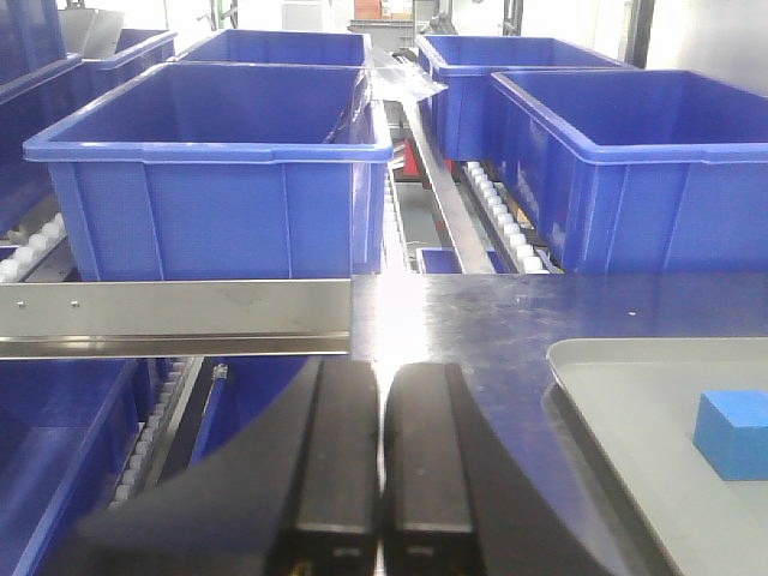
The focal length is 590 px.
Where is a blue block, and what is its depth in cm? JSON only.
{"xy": [732, 423], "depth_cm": 30.9}
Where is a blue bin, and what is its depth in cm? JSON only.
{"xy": [204, 171], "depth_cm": 57.7}
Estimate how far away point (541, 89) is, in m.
0.989
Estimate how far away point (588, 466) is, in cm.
34.5
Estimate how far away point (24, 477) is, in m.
1.079
